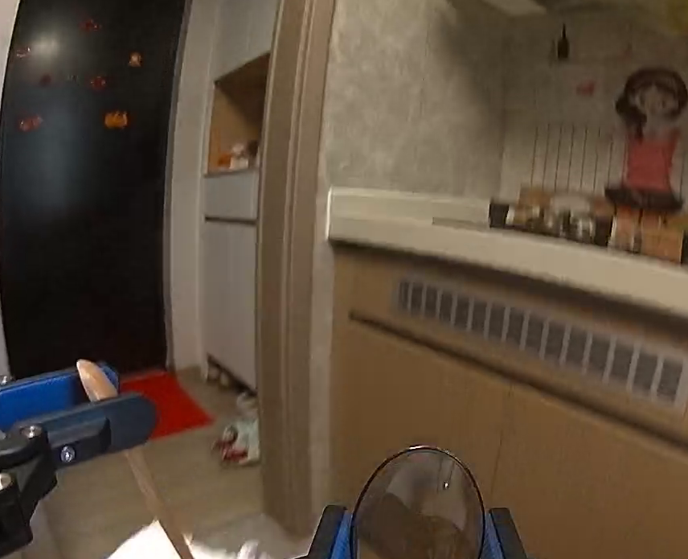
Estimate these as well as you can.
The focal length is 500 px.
> Need the farther of the dark translucent plastic spoon near (417, 544) and the spot at (67, 521) from the camera.
the spot at (67, 521)
> From the camera, how far is the spot at (616, 14)?
3.5 feet
> Give me the depth of the spot at (155, 340).
7.8 feet
> Given 10 feet, is the spot at (231, 413) nearer the camera than that?
yes
